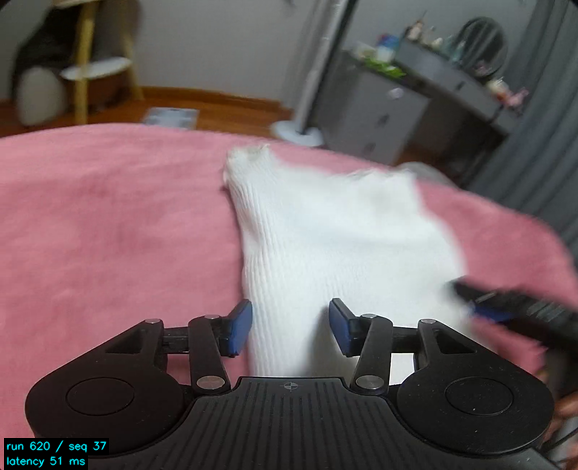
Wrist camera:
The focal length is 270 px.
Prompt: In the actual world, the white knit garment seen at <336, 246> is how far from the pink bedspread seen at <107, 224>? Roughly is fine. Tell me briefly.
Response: Approximately 0.19 meters.

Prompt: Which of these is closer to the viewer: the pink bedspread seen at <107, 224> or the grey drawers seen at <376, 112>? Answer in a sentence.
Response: The pink bedspread is in front.

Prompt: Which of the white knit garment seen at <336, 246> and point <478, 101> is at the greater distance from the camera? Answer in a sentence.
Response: I'd go with point <478, 101>.

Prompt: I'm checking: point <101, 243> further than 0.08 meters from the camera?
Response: yes

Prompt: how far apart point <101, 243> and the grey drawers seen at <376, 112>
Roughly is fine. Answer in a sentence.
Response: It comes to 1.28 meters.

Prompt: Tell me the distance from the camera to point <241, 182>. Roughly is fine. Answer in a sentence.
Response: It's 0.24 meters away.

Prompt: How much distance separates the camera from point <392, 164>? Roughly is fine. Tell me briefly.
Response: Close to 1.42 meters.

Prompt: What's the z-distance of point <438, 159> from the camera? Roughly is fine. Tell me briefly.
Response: Close to 1.90 meters.

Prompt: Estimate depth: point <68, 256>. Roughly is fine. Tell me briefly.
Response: Close to 0.16 meters.

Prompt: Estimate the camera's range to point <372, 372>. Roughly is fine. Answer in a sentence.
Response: It's 0.07 meters away.

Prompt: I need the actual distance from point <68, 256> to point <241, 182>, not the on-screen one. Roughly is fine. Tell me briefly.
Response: Close to 0.17 meters.

